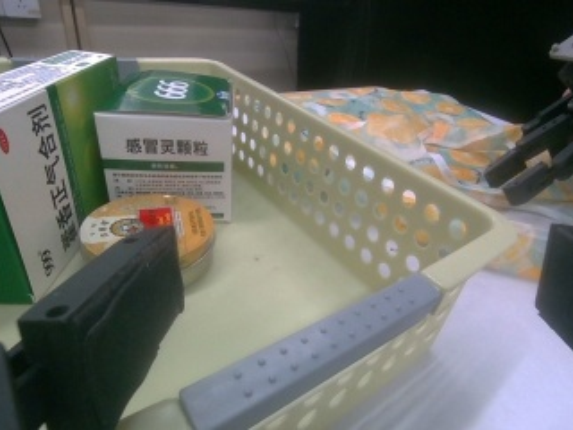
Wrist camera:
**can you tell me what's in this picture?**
a pale yellow plastic basket holding two green and white boxes and a round tin, with black gripper parts at the edges and a patterned cloth behind it.

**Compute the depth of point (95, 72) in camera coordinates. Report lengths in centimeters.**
24.1 centimetres.

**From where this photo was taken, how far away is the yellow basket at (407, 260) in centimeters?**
20.2 centimetres.

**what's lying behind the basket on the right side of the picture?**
a cloth with an orange and green pattern

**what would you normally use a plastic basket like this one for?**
holding or carrying things

